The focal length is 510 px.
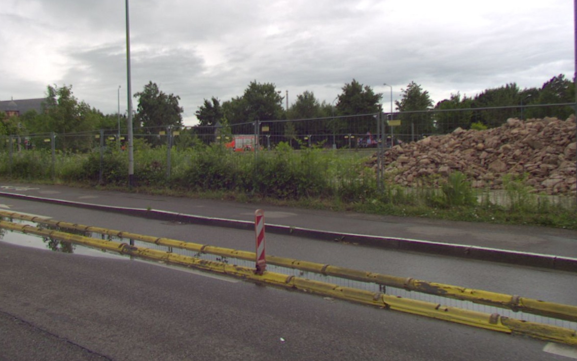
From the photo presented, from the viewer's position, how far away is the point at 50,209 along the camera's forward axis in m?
12.8

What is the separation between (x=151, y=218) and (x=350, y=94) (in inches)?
2589

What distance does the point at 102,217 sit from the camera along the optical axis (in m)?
11.3

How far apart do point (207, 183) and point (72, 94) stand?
868 inches

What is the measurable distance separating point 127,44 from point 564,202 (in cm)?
1210

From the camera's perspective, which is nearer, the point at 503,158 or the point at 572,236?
the point at 572,236

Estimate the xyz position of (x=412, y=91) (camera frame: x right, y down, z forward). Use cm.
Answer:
(1839, -1320, 7845)

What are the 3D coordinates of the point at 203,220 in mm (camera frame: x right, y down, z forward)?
(-1754, 793, 10375)

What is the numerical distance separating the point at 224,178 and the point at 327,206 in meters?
3.75

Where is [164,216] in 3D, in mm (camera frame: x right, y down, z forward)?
(-2763, 787, 11094)

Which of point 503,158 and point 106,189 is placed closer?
point 106,189

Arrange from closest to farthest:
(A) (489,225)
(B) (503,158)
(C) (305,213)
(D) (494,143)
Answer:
1. (A) (489,225)
2. (C) (305,213)
3. (B) (503,158)
4. (D) (494,143)

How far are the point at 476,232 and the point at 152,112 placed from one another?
6319 cm

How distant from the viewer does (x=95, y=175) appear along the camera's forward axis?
56.9 feet

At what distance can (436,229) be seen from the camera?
8.76m

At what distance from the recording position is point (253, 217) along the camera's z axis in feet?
34.7

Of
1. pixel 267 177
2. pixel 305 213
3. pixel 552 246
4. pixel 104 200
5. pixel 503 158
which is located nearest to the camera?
pixel 552 246

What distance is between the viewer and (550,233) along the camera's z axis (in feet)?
27.8

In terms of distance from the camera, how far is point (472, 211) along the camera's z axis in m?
9.70

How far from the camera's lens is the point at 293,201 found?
12066 millimetres

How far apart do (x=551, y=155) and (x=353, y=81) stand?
196 ft

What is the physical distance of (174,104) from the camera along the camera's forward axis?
6971cm

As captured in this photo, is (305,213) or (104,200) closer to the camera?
(305,213)
